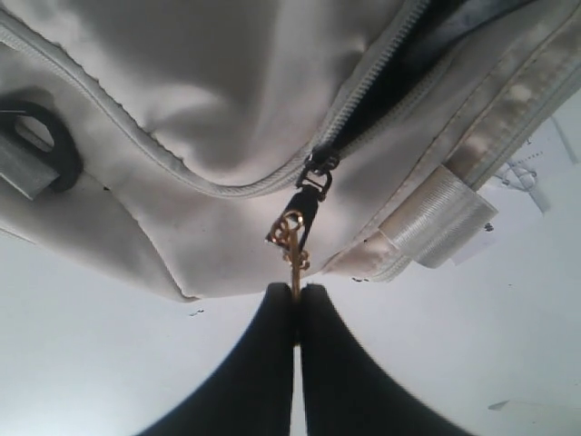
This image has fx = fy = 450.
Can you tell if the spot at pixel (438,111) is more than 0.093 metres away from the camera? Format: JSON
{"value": true}
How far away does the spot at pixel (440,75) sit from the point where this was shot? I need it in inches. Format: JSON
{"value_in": 6.6}
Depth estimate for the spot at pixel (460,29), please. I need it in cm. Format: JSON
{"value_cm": 15.5}
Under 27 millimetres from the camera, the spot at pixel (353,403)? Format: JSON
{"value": false}
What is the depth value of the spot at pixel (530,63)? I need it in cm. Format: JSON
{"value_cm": 17.1}
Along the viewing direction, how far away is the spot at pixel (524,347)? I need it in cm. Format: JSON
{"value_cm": 33.1}
